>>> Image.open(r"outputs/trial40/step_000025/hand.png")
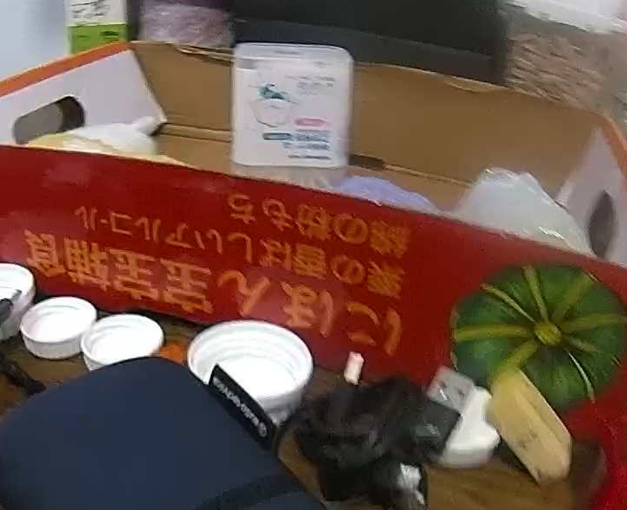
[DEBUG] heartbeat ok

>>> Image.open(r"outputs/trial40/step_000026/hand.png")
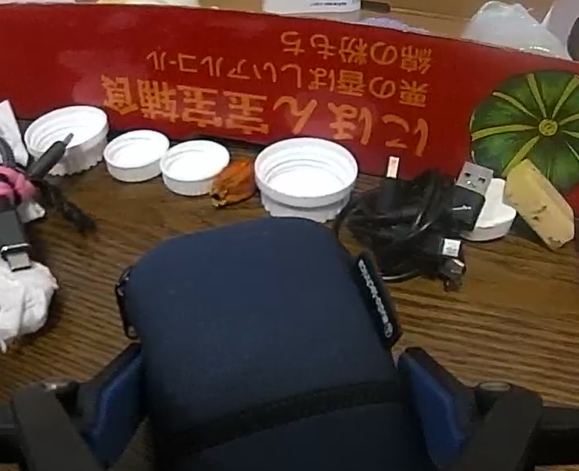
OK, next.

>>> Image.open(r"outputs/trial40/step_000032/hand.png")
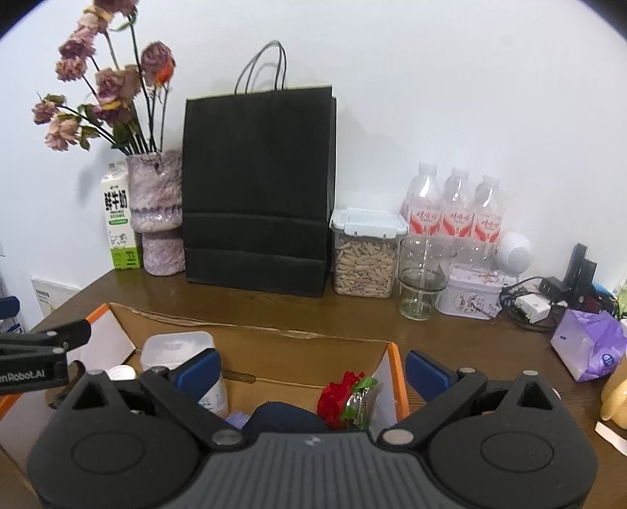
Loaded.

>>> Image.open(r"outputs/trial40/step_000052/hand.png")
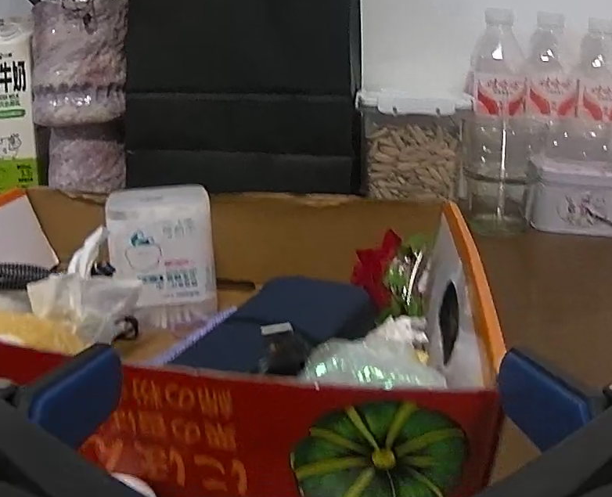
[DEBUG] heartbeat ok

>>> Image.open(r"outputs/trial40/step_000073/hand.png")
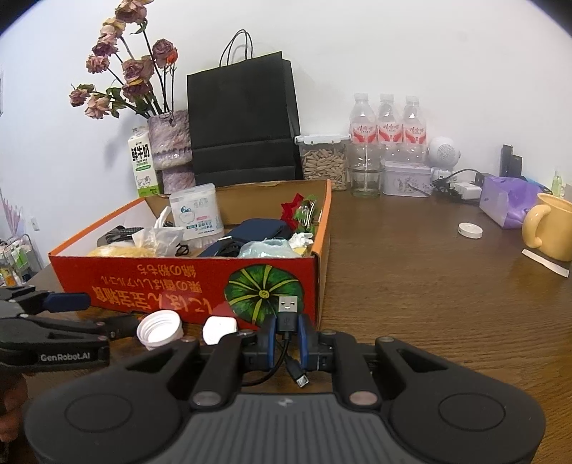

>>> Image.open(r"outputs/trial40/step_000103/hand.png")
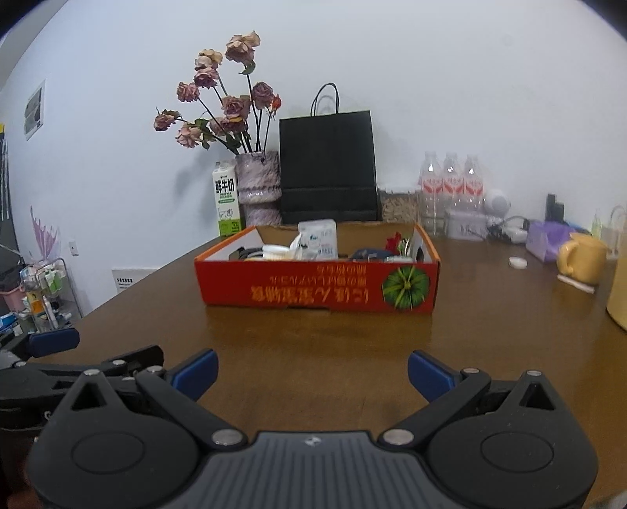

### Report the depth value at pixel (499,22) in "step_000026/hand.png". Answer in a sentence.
The camera sees pixel (499,22) in "step_000026/hand.png" at a depth of 25.9 cm.

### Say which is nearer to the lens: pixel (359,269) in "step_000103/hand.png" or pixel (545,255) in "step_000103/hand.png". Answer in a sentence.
Between pixel (359,269) in "step_000103/hand.png" and pixel (545,255) in "step_000103/hand.png", the one closer to the camera is pixel (359,269) in "step_000103/hand.png".

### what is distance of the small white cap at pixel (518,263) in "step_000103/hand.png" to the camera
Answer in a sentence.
Measured from the camera, the small white cap at pixel (518,263) in "step_000103/hand.png" is 48.0 cm away.

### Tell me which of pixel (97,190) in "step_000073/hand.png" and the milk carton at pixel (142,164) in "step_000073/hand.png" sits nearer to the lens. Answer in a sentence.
Of pixel (97,190) in "step_000073/hand.png" and the milk carton at pixel (142,164) in "step_000073/hand.png", nearest the camera position is the milk carton at pixel (142,164) in "step_000073/hand.png".

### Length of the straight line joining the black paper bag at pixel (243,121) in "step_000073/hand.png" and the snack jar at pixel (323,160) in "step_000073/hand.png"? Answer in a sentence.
The black paper bag at pixel (243,121) in "step_000073/hand.png" and the snack jar at pixel (323,160) in "step_000073/hand.png" sit about 20.5 cm from each other.

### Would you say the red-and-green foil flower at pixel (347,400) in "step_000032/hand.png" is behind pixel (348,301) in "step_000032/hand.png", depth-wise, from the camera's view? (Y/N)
N

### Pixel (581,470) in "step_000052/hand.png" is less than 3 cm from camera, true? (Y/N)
N

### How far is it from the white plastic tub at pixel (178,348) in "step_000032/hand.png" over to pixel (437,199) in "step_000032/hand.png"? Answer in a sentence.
Taking depth into account, the white plastic tub at pixel (178,348) in "step_000032/hand.png" and pixel (437,199) in "step_000032/hand.png" are 44.5 cm apart.

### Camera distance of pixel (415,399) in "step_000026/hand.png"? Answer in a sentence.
Judging by eye, pixel (415,399) in "step_000026/hand.png" is 12.2 cm from the camera.

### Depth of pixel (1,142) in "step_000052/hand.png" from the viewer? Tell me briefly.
The camera is separated from pixel (1,142) in "step_000052/hand.png" by 68.2 cm.

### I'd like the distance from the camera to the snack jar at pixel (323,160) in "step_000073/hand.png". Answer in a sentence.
Relative to the camera, the snack jar at pixel (323,160) in "step_000073/hand.png" sits at a depth of 55.1 cm.

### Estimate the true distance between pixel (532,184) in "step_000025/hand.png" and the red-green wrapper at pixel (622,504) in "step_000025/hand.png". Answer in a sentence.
Taking depth into account, pixel (532,184) in "step_000025/hand.png" and the red-green wrapper at pixel (622,504) in "step_000025/hand.png" are 14.1 cm apart.

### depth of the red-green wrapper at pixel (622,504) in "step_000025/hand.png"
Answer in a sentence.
Looking through the camera, the red-green wrapper at pixel (622,504) in "step_000025/hand.png" is about 16.5 cm away.

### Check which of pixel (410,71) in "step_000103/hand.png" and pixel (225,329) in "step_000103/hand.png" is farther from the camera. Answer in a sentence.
Ranking pixel (410,71) in "step_000103/hand.png" and pixel (225,329) in "step_000103/hand.png" by depth, the farther comes out as pixel (410,71) in "step_000103/hand.png".

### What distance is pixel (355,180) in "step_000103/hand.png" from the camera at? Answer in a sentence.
Pixel (355,180) in "step_000103/hand.png" has a depth from the camera of 72.0 cm.

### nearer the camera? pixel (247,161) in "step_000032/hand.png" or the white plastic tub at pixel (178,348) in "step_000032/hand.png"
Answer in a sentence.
Of pixel (247,161) in "step_000032/hand.png" and the white plastic tub at pixel (178,348) in "step_000032/hand.png", the one in front from the camera's view is the white plastic tub at pixel (178,348) in "step_000032/hand.png".

